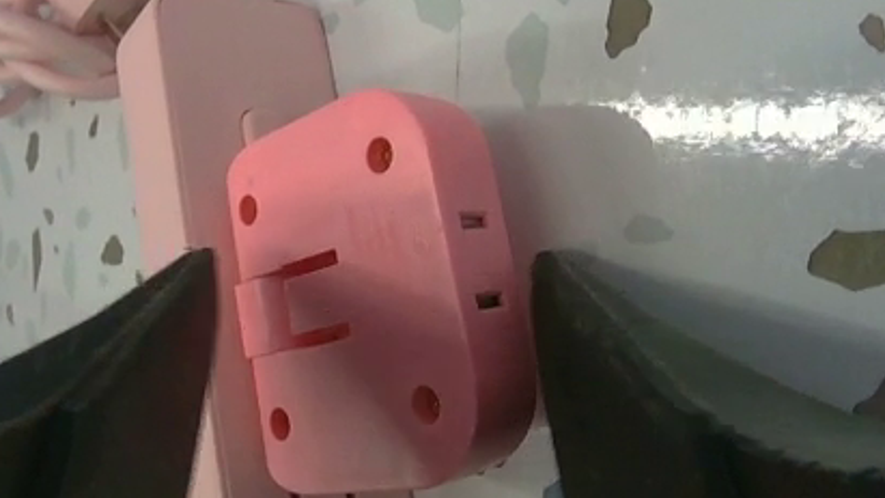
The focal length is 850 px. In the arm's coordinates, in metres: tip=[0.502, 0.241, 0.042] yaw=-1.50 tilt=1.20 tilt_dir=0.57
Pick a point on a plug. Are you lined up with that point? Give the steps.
Plug: pixel (386, 330)
Going straight down, the gripper lands at: (373, 272)
Error right in the picture ≈ 0.011 m
Error up in the picture ≈ -0.009 m
Picture right, in the arm's axes = (cos(yaw), sin(yaw)) = (cos(-1.50), sin(-1.50)) = (0.071, -0.997)
Picture up, in the arm's axes = (-sin(yaw), cos(yaw)) = (0.997, 0.071)
Move = error right × picture right + error up × picture up = 0.011 × (0.071, -0.997) + (-0.009) × (0.997, 0.071) = (-0.008, -0.012) m
Goal = tip + move = (0.502, 0.241) + (-0.008, -0.012) = (0.494, 0.229) m
Distance to move = √((-0.008)² + (-0.012)²) = 0.014 m
Lined up (within 0.02 m)? 0.014 < 0.02, so yes
